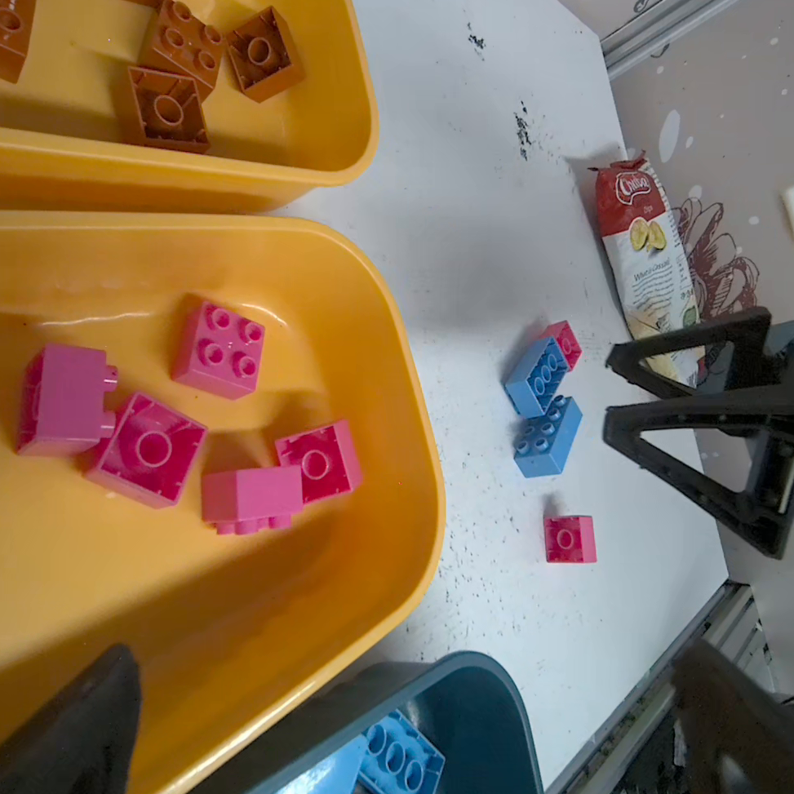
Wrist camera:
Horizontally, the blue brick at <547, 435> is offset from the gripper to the right.
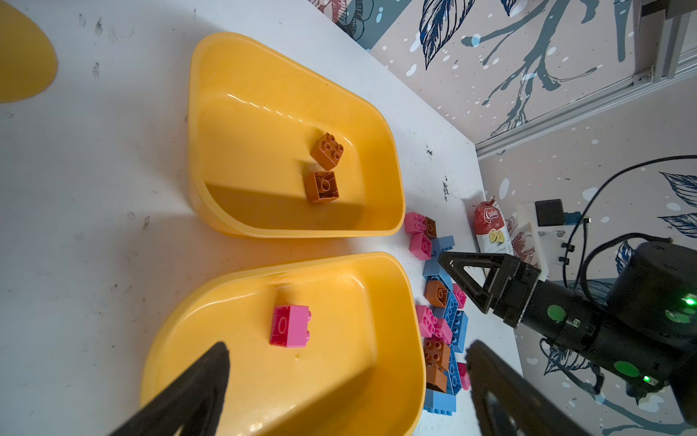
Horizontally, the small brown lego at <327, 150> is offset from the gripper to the left.
